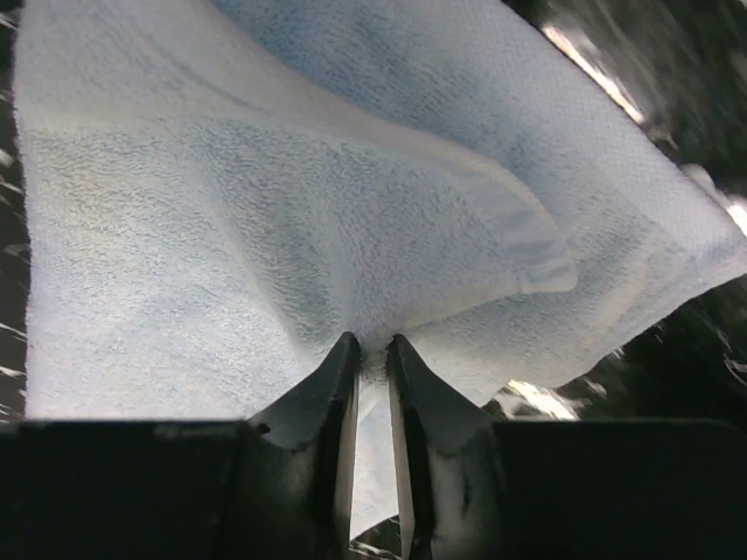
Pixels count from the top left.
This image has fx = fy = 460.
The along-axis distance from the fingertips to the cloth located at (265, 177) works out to 2.4 centimeters.
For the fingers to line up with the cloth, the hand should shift 3.0 centimeters left.
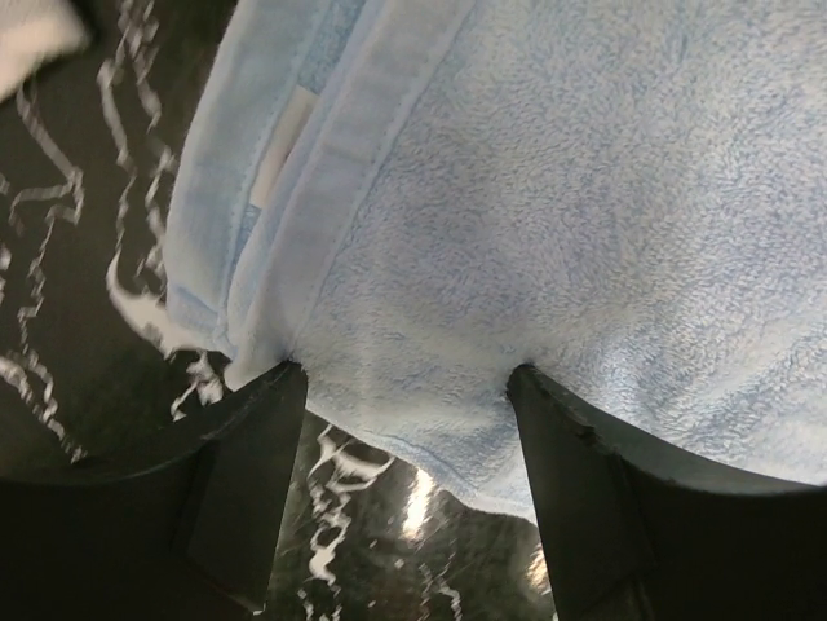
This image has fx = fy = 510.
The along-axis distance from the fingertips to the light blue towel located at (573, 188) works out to 2.3 centimeters.
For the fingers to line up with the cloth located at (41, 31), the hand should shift 7.9 centimeters left.
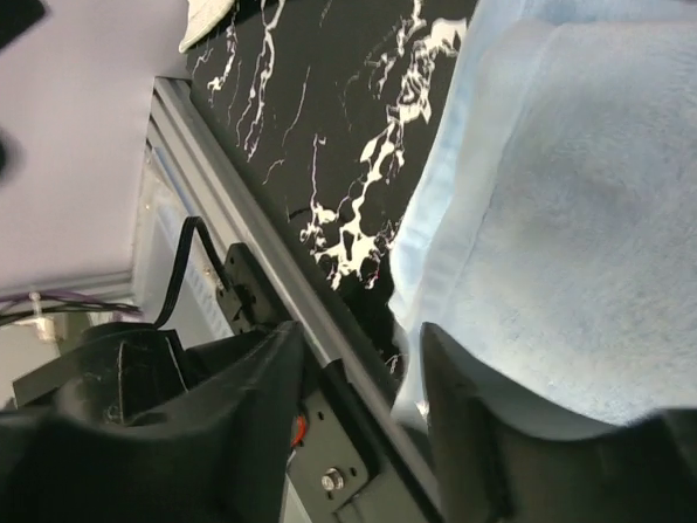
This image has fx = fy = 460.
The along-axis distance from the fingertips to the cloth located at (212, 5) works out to 27.8 centimeters.
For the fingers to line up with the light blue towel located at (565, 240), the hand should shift 7.4 centimeters right.
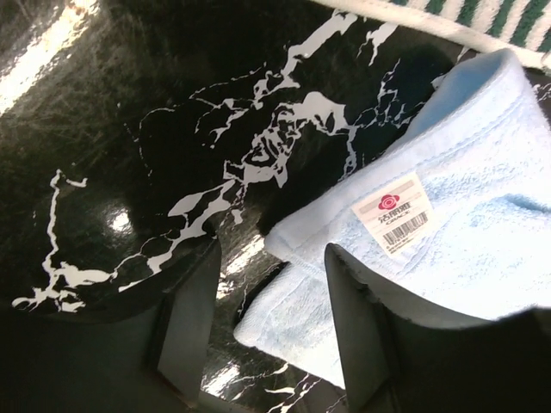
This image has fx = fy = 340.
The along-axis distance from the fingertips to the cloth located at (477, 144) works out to 2.7 centimeters.
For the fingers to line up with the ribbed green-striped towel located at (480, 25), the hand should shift 8.4 centimeters right.
